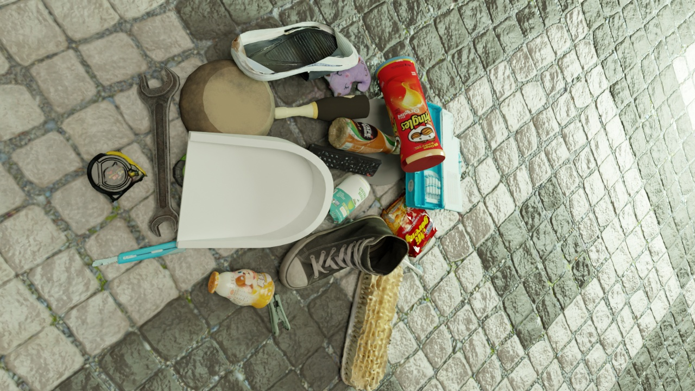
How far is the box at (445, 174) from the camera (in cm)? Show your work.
Endpoints: (431, 102), (434, 209)
Real size ≈ 23.1 cm
Size in the image = √((434 - 431)² + (209 - 102)²) = 107 px
Focal length ≈ 500 px
Depth = focal length · real size / size in the image = 500 · 23.1 / 107 = 107.9 cm
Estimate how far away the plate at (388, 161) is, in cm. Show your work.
Endpoints: (368, 99), (392, 183)
Real size ≈ 18.0 cm
Size in the image = √((392 - 368)² + (183 - 99)²) = 87 px
Depth = focal length · real size / size in the image = 500 · 18.0 / 87 = 103.4 cm
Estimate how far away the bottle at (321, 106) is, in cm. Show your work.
Endpoints: (274, 113), (370, 106)
Real size ≈ 18.2 cm
Size in the image = √((370 - 274)² + (113 - 106)²) = 96 px
Depth = focal length · real size / size in the image = 500 · 18.2 / 96 = 94.8 cm
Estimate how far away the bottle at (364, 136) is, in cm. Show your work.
Endpoints: (328, 131), (399, 146)
Real size ≈ 14.2 cm
Size in the image = √((399 - 328)² + (146 - 131)²) = 73 px
Depth = focal length · real size / size in the image = 500 · 14.2 / 73 = 97.3 cm
